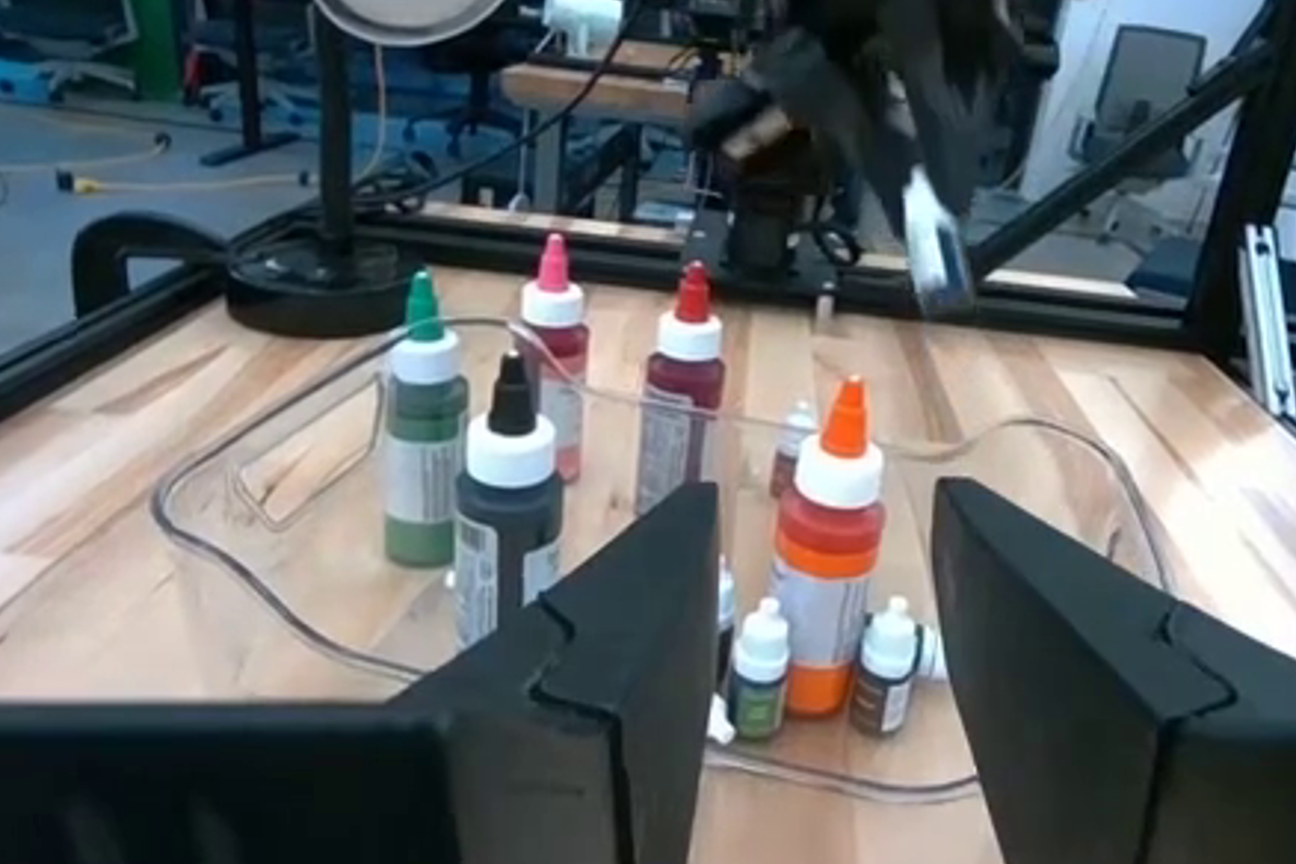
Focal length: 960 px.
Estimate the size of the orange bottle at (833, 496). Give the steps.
Actual size ≈ 12.1 cm
Edges: (802, 715), (850, 378)
Size in pixels = √((850 − 802)² + (715 − 378)²) = 340 px
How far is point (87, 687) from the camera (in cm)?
31.3
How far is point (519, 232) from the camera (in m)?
0.797
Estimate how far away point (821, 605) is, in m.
0.320
